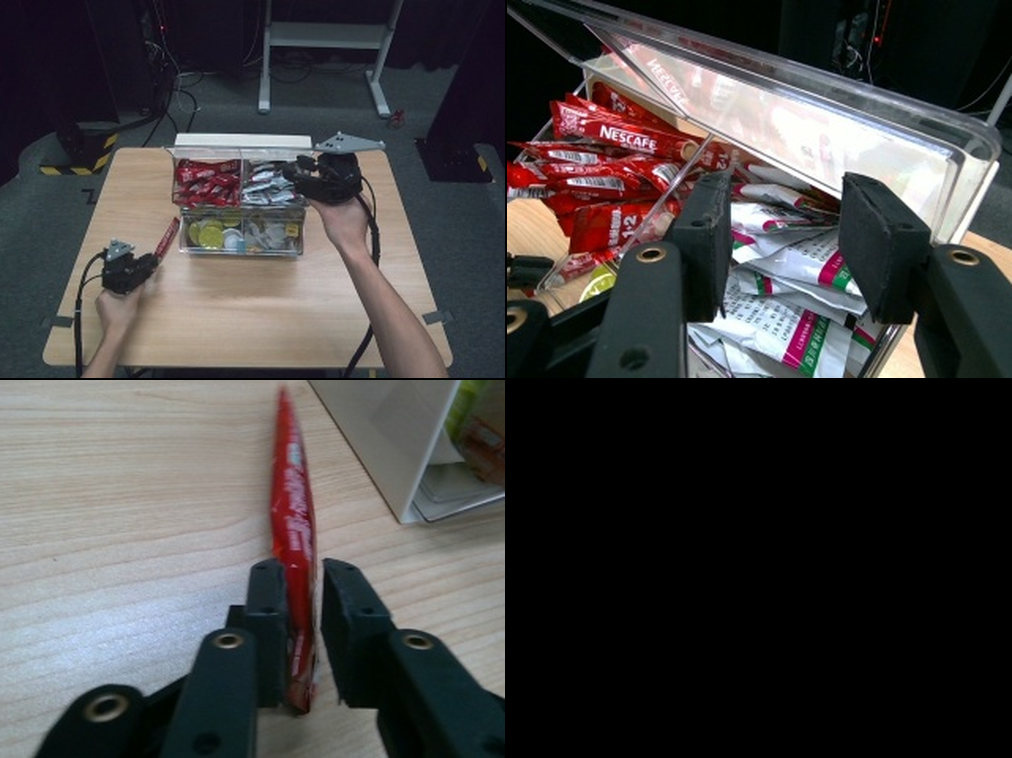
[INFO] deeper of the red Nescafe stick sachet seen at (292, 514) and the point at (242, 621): the red Nescafe stick sachet seen at (292, 514)
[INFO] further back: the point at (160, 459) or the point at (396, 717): the point at (160, 459)
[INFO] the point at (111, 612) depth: 4.6 inches
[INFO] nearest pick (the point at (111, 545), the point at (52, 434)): the point at (111, 545)
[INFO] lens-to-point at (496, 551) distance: 6.0 inches
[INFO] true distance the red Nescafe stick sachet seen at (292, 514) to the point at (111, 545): 2.7 inches
